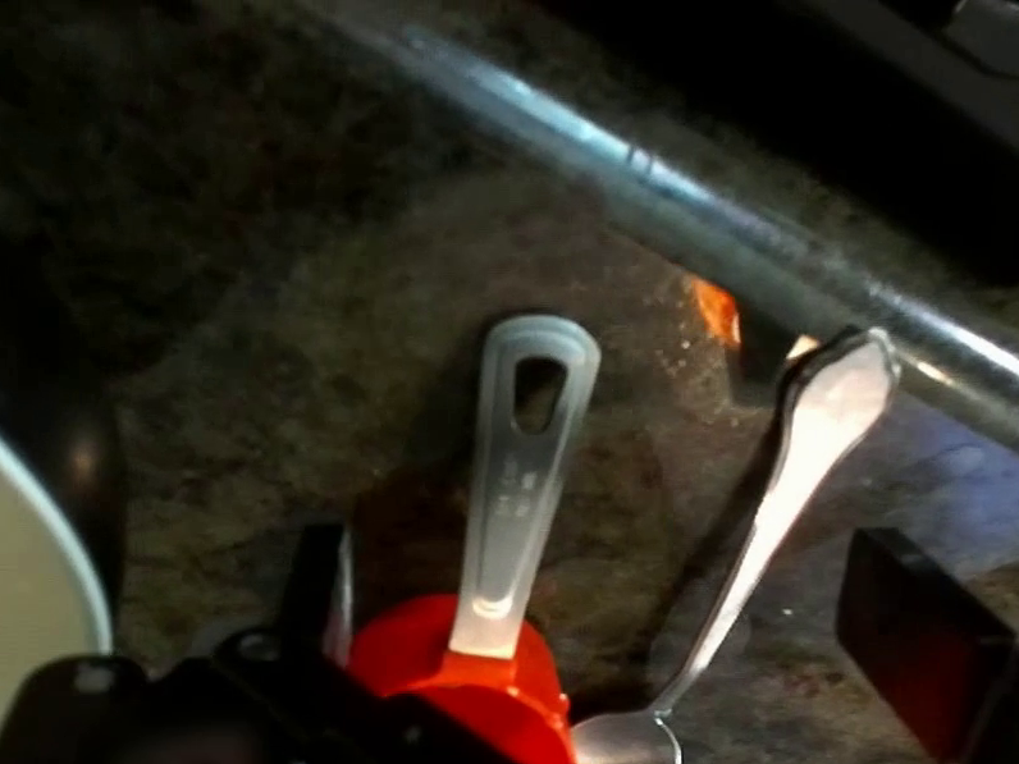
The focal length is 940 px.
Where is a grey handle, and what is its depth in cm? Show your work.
Pixel: (517, 477)
Endpoints: (504, 657), (546, 317)
Size in pixels = sqrt((546 - 504)^2 + (657 - 317)^2) = 343 px
Physical size: about 6.6 cm
Depth = focal length * physical size / size in pixels = 940 * 6.6 / 343 = 18.1 cm
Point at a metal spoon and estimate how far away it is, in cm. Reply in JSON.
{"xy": [836, 398], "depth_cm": 17.0}
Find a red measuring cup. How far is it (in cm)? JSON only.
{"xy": [455, 650], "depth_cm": 18.3}
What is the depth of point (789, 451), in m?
0.176
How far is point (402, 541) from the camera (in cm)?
20.3
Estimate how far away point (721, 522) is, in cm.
19.6
